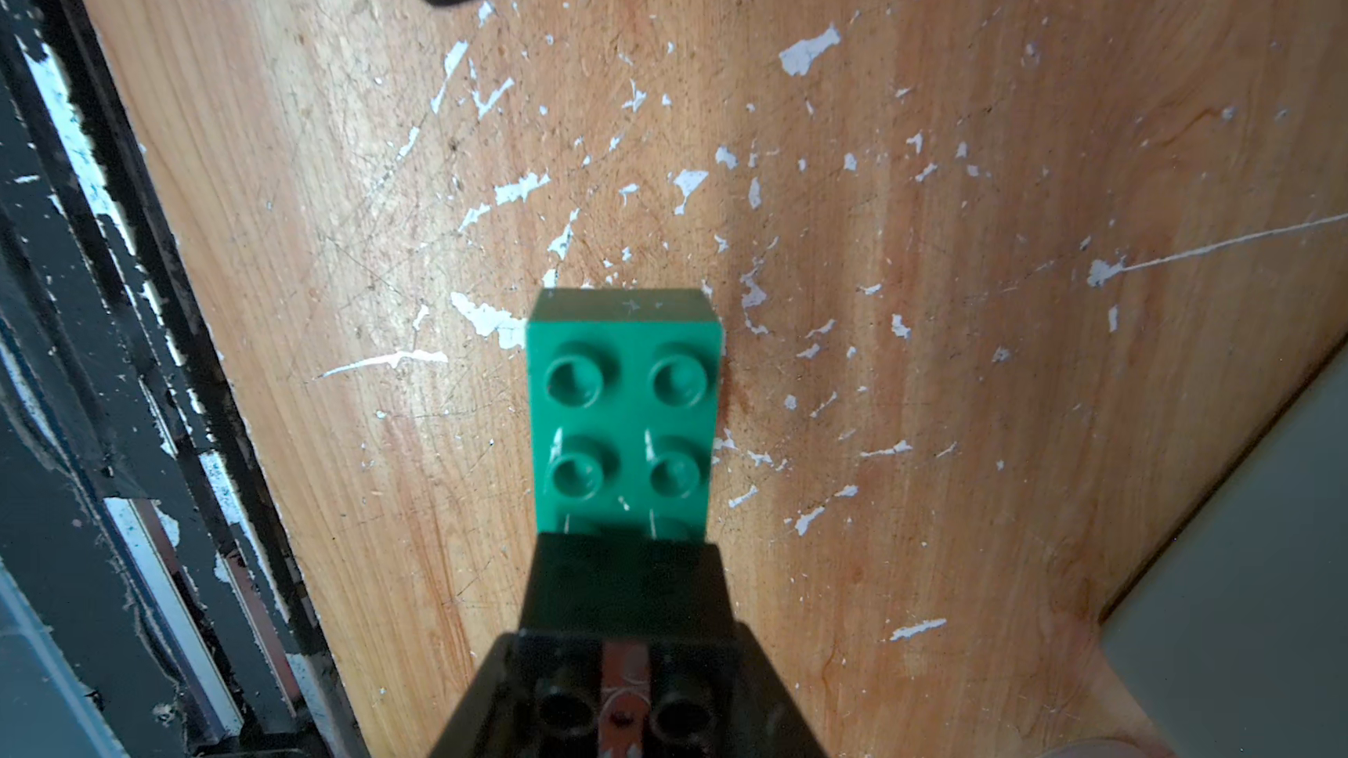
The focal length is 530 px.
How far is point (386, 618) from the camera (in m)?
0.256
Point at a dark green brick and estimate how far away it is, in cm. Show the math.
Location: (623, 399)
Edges: (530, 414), (717, 414)
Apparent size = 717 − 530 = 187 px
True size ≈ 3.4 cm
Distance from the camera = focal length × true size / apparent size = 530 × 3.4 / 187 = 9.6 cm
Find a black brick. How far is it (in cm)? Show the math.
Location: (627, 595)
Edges: (529, 582), (727, 591)
Apparent size = √((727 − 529)² + (591 − 582)²) = 198 px
True size ≈ 3.3 cm
Distance from the camera = focal length × true size / apparent size = 530 × 3.3 / 198 = 8.8 cm
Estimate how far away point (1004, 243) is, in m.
0.199
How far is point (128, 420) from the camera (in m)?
0.219
